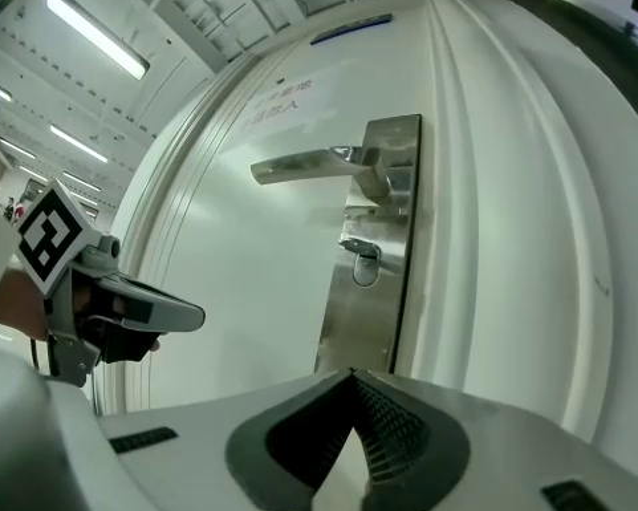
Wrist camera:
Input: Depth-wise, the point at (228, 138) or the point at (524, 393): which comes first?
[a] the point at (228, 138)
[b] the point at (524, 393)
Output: b
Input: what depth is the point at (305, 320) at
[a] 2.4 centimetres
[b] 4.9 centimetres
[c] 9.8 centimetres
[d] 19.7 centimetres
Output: d
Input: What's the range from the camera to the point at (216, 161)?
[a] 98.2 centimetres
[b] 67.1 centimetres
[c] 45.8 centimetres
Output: c
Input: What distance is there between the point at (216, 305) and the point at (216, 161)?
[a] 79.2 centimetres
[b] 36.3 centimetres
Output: b
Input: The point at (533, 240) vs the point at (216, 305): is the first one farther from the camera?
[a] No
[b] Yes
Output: a
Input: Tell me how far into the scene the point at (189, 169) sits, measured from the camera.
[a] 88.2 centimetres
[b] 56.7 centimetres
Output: b
